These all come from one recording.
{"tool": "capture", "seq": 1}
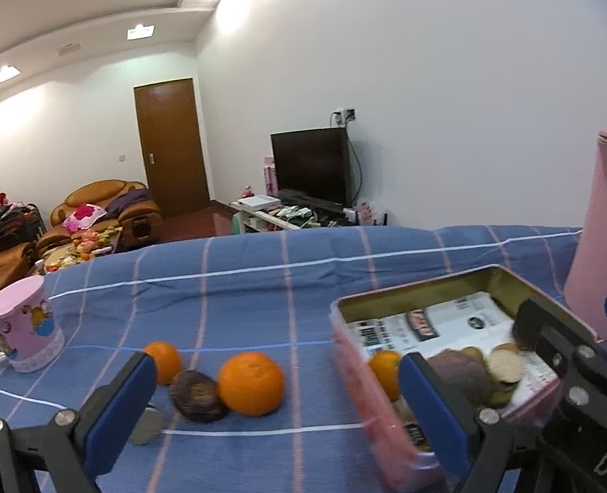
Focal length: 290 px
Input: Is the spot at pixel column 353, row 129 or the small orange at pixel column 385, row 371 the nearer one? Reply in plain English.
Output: The small orange at pixel column 385, row 371, I think.
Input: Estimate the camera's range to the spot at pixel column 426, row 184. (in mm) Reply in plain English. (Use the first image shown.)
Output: 1276 millimetres from the camera.
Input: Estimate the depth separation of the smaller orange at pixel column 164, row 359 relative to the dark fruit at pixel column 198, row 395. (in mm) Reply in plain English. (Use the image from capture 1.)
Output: Around 30 millimetres deeper.
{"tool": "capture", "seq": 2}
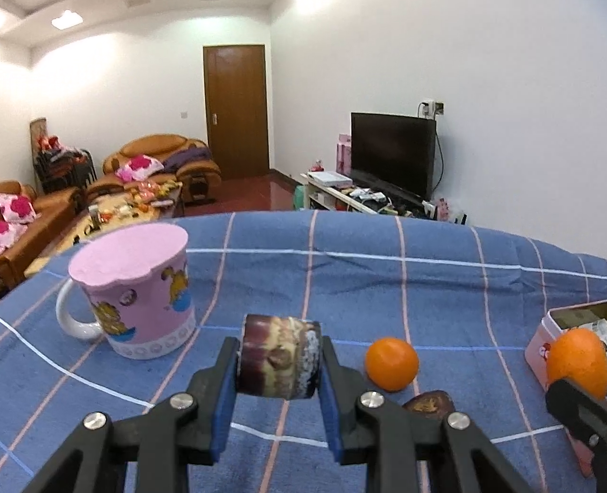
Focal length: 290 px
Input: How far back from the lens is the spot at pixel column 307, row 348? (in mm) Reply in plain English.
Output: Roughly 100 millimetres from the viewpoint.
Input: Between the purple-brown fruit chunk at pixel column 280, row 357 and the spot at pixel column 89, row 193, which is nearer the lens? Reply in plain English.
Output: It's the purple-brown fruit chunk at pixel column 280, row 357.
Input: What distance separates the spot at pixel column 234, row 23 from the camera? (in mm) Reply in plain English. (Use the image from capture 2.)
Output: Around 3261 millimetres.
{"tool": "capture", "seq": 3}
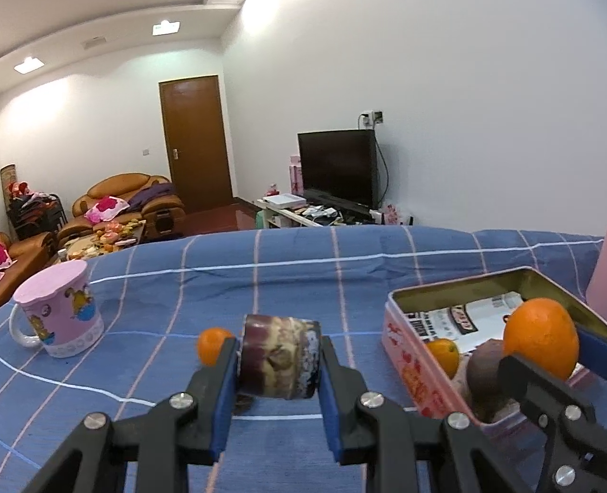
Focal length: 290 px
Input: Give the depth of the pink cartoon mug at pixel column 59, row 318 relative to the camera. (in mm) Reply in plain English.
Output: It's about 213 millimetres away.
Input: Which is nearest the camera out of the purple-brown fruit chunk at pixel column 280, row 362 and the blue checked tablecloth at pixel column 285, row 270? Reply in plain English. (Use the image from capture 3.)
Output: the purple-brown fruit chunk
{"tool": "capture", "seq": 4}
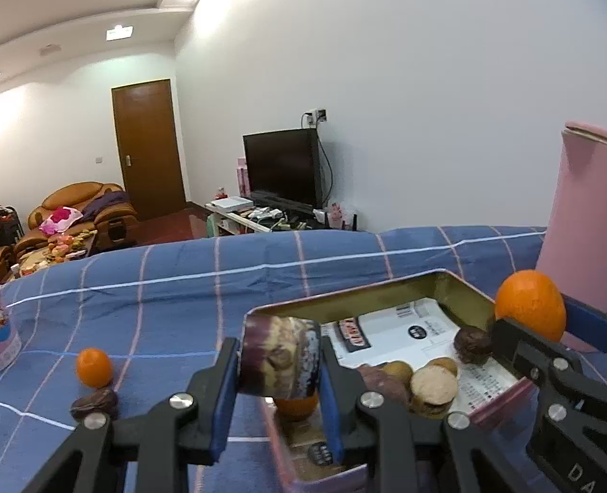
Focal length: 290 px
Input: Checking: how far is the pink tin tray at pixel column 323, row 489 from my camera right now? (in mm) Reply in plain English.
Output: Maybe 94 millimetres.
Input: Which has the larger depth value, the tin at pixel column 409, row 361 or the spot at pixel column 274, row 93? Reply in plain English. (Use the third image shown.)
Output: the spot at pixel column 274, row 93
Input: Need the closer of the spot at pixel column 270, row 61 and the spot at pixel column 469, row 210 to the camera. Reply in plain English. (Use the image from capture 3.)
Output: The spot at pixel column 469, row 210 is closer.
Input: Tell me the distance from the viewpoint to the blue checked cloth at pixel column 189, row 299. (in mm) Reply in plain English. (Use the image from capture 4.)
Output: Its depth is about 280 millimetres.
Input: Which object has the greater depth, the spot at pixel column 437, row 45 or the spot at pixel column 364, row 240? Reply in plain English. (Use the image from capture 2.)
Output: My answer is the spot at pixel column 437, row 45.
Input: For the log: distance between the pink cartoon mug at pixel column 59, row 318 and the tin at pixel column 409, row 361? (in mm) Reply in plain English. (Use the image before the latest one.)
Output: Roughly 328 millimetres.
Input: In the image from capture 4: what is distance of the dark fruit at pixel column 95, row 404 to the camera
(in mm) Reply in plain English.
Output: About 145 millimetres from the camera.
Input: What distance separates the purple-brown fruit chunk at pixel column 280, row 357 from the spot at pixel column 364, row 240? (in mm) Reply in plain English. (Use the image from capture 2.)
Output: Around 205 millimetres, point to point.
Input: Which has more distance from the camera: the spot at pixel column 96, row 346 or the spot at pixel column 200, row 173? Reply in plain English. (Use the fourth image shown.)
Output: the spot at pixel column 200, row 173
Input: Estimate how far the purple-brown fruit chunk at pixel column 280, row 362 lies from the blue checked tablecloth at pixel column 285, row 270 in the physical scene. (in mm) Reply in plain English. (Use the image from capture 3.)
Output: Straight line: 222 millimetres.
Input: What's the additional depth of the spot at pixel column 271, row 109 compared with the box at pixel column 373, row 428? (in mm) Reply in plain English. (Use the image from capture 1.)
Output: The spot at pixel column 271, row 109 is 2131 millimetres farther back.
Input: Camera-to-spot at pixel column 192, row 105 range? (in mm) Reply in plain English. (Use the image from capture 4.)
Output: Roughly 3226 millimetres from the viewpoint.
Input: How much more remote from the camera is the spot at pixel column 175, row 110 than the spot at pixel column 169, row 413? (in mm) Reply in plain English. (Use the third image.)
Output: I'd say 3542 millimetres.
